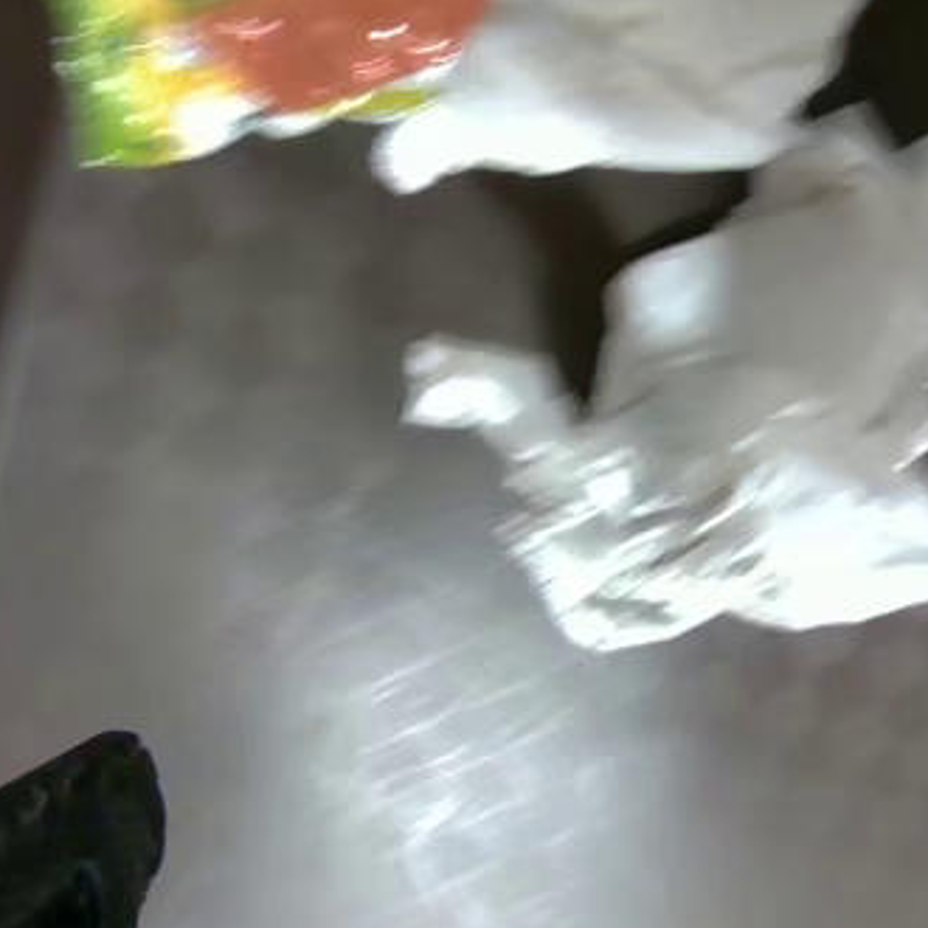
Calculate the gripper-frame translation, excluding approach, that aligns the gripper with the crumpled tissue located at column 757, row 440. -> Pointing the fingers straight at the crumpled tissue located at column 757, row 440 calls for a shift of 26mm to the right and 17mm up.
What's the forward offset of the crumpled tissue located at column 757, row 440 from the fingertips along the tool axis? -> The along-axis distance from the fingertips to the crumpled tissue located at column 757, row 440 works out to 47mm.
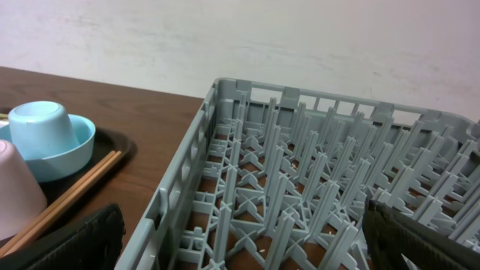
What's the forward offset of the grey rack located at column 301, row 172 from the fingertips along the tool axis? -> The along-axis distance from the fingertips to the grey rack located at column 301, row 172 works out to 245mm.
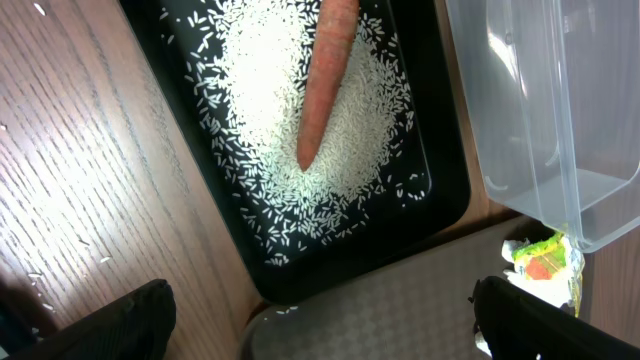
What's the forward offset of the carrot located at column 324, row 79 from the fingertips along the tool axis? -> The along-axis distance from the fingertips to the carrot located at column 324, row 79 works out to 166mm.
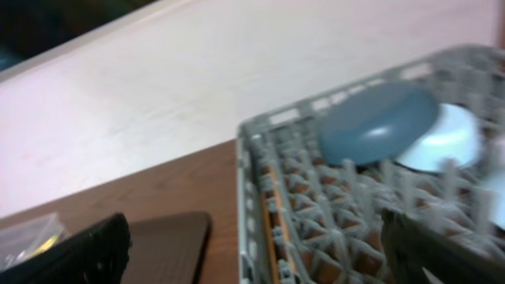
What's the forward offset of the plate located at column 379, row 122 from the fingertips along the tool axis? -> The along-axis distance from the fingertips to the plate located at column 379, row 122 works out to 265mm.
